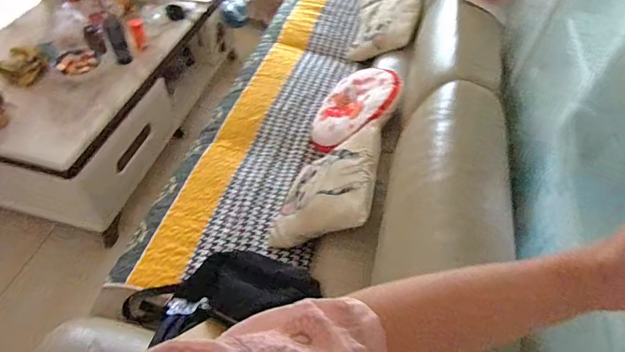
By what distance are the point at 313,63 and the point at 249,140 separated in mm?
487

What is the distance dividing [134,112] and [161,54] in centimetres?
27.3

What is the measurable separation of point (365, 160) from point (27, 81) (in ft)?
3.80

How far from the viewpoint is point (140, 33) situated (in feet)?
5.07

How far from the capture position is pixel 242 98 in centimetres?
155.6

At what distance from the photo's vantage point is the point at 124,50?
4.931 feet

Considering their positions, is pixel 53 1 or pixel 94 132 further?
pixel 53 1

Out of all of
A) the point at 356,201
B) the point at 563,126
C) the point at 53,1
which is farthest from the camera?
the point at 53,1

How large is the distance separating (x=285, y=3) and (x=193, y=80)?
57.2 cm

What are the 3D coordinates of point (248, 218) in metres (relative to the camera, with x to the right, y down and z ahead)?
(-0.193, 0.128, 1.222)

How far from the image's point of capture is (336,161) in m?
1.16

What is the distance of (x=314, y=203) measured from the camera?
111.2 centimetres

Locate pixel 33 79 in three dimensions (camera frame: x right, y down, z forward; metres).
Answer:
(-0.942, -0.326, 1.364)

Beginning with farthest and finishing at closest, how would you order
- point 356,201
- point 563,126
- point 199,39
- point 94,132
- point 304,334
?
point 199,39 → point 94,132 → point 356,201 → point 563,126 → point 304,334

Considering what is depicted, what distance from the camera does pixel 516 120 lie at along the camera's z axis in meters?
0.95

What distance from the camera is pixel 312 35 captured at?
1795mm

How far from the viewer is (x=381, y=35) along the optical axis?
5.260ft

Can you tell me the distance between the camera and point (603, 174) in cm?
61.8

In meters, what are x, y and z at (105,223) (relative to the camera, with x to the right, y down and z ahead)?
(-0.762, 0.176, 1.488)

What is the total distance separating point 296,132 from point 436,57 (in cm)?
54.4

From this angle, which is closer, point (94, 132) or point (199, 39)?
point (94, 132)

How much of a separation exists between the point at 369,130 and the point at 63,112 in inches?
39.28

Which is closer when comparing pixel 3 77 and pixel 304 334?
pixel 304 334
